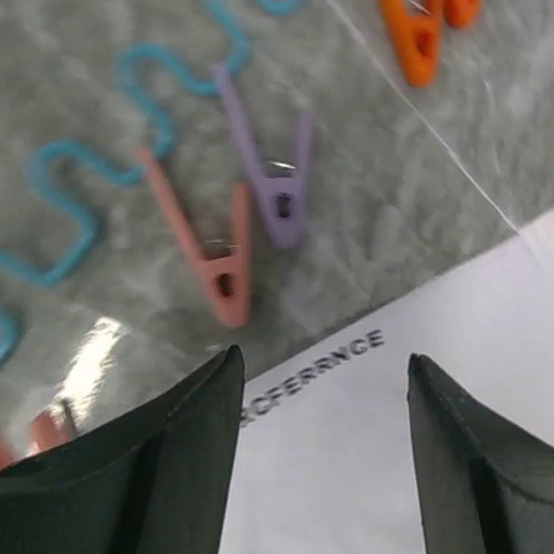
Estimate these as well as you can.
To get my fingers lined up with the purple clip at (279,186), which way and how far do I move sideways?
[a] left 2.3 centimetres [b] right 2.3 centimetres
[a] left 2.3 centimetres
How far to the side of the end effector does the pink clip at (212,257) lie?
[a] right 5.1 centimetres [b] left 5.1 centimetres
[b] left 5.1 centimetres
The underwear at (364,498) within 30 centimetres of the fingers' ends?
[a] Yes [b] No
[a] Yes
Going 10 centimetres along the direction the fingers point: short of the pink clip at (212,257) still?
[a] Yes [b] No
[b] No
What is the forward (approach-axis) distance from the jaw tips to the purple clip at (279,186)?
[a] 10.0 centimetres [b] 5.2 centimetres
[a] 10.0 centimetres
